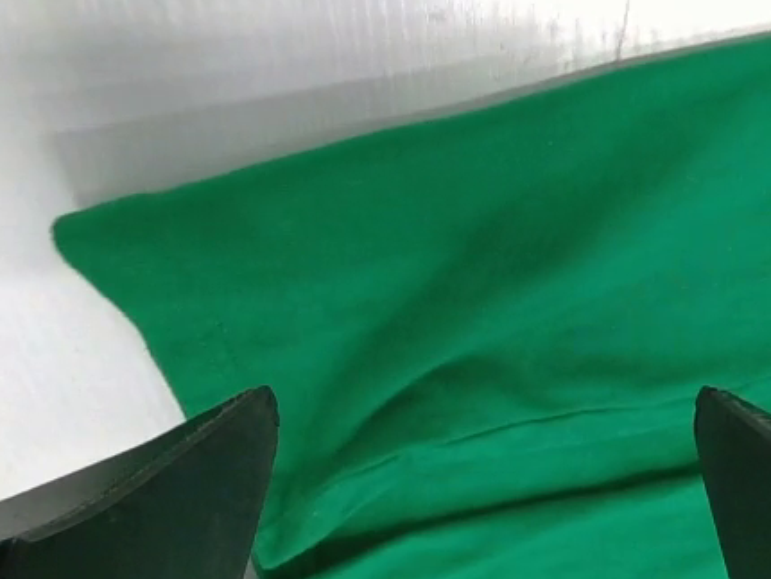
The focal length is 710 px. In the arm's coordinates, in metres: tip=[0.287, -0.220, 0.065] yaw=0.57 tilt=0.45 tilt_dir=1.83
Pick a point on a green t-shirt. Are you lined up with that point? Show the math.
Green t-shirt: at (485, 303)
Where the gripper would land: (451, 306)
Error right in the image ≈ 0.009 m
Error up in the image ≈ 0.001 m
Image right, in the arm's axes = (cos(yaw), sin(yaw)) = (cos(0.57), sin(0.57)) = (0.842, 0.540)
Image up, in the arm's axes = (-sin(yaw), cos(yaw)) = (-0.540, 0.842)
Move = error right × image right + error up × image up = 0.009 × (0.842, 0.540) + 0.001 × (-0.540, 0.842) = (0.007, 0.006) m
New position = tip + move = (0.287, -0.220) + (0.007, 0.006) = (0.294, -0.214) m
Length of the move = √(0.007² + 0.006²) = 0.009 m
Lined up (within 0.02 m)? 0.009 < 0.02, so yes
